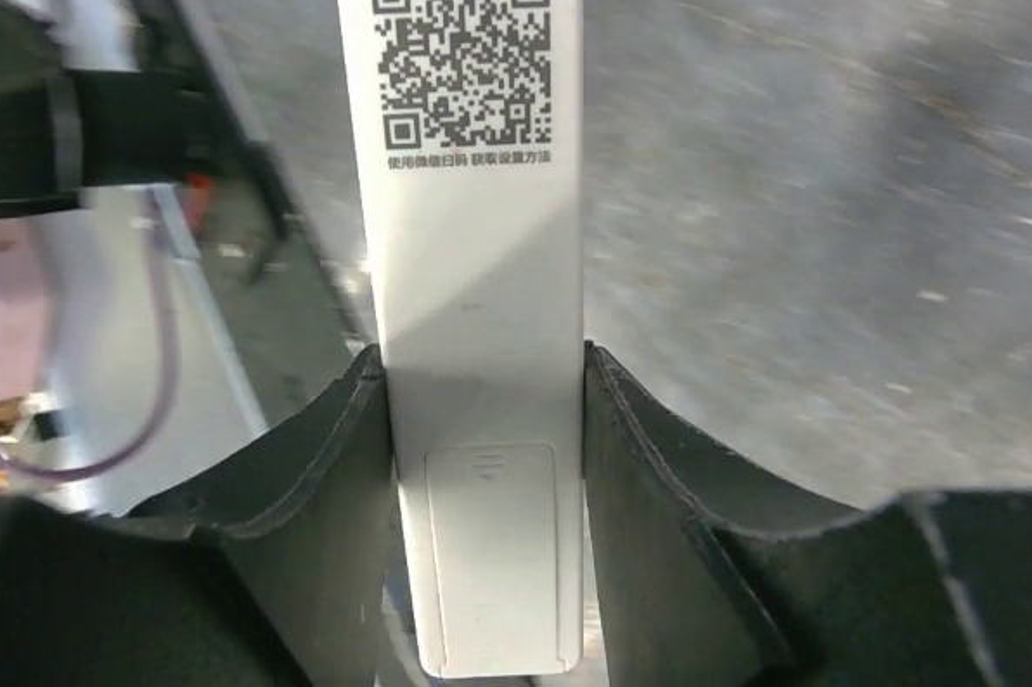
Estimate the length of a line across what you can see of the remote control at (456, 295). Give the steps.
Actual size ~ 3.5 cm
Endpoints: (374, 299), (580, 290)
Size in the image = sqrt((580 - 374)**2 + (299 - 290)**2) = 206 px
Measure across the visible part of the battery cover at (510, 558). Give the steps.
Actual size ~ 2.4 cm
Endpoints: (433, 561), (556, 557)
Size in the image = sqrt((556 - 433)**2 + (561 - 557)**2) = 123 px
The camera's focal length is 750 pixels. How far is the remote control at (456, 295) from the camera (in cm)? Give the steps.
Distance from the camera = focal length * actual size / size in the image = 750 * 3.5 / 206 = 12.7 cm
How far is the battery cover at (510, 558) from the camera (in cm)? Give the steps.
Distance from the camera = focal length * actual size / size in the image = 750 * 2.4 / 123 = 14.6 cm
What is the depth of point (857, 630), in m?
0.04
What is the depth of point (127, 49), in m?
0.48
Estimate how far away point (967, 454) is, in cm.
18.6
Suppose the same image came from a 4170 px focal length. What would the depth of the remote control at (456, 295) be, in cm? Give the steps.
Distance from the camera = focal length * actual size / size in the image = 4170 * 3.5 / 206 = 70.8 cm
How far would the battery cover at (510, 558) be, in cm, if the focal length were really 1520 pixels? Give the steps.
Distance from the camera = focal length * actual size / size in the image = 1520 * 2.4 / 123 = 29.7 cm
